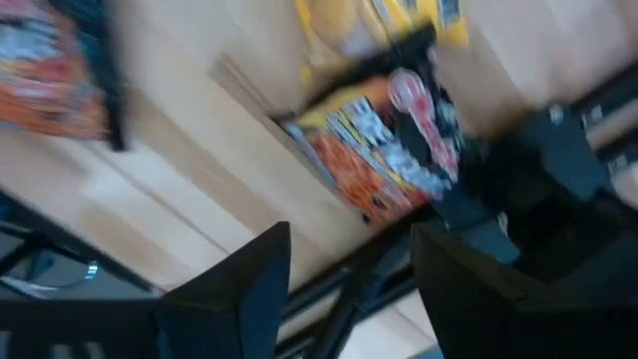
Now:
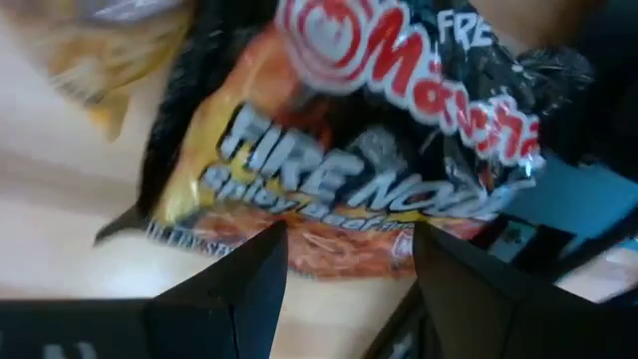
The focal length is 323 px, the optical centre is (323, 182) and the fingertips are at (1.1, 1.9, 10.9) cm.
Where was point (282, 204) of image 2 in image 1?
[351, 141]
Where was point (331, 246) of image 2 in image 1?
[355, 174]
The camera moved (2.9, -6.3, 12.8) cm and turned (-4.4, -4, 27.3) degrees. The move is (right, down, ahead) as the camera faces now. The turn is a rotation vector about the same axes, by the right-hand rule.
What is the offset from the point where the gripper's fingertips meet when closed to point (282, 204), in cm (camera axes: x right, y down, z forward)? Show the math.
Same point in image 1: (351, 141)
Lens distortion: small
Corrected for the turn = (351, 141) rotated by (4.4, 4, -27.3) degrees = (345, 102)
Disparity in y = 102 - 204 = -102 px
Pixels from centre = 102 - 182 = -80 px
Depth = (focal length × move down - pixels from centre × move ahead) / disparity = (323 × (-6.3) - (-80) × 12.8) / (-102) = (-2034.9 - (-1024)) / (-102) = -1010.9 / (-102) = 9.9 cm
Right of the camera = (x - centre x) × depth / focal length = (282 - 323) × 9.9 / 323 = -1.3 cm
Down from the camera = (y - centre y) × depth / focal length = (204 - 182) × 9.9 / 323 = 0.7 cm
Offset = (right, down, depth) - fingertips = (-1.3, 0.7, 9.9) - (1.1, 1.9, 10.9) = (-2.4, -1.2, -1.0) cm
Would closing now pinch that exact spot? maybe
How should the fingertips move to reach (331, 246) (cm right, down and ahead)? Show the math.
Same point in image 1: (355, 174)
Lens distortion: small
Corrected for the turn = (355, 174) rotated by (4.4, 4, -27.3) degrees = (364, 130)
Disparity in y = 130 - 246 = -116 px
Pixels from centre = 130 - 182 = -52 px
Depth = (focal length × move down - pixels from centre × move ahead) / disparity = (323 × (-6.3) - (-52) × 12.8) / (-116) = (-2034.9 - (-665.6)) / (-116) = -1369.3 / (-116) = 11.8 cm
Right of the camera = (x - centre x) × depth / focal length = (331 - 323) × 11.8 / 323 = 0.3 cm
Down from the camera = (y - centre y) × depth / focal length = (246 - 182) × 11.8 / 323 = 2.3 cm
Offset = (right, down, depth) - fingertips = (0.3, 2.3, 11.8) - (1.1, 1.9, 10.9) = (-0.8, 0.4, 0.9) cm
Would closing now pinch that exact spot? maybe
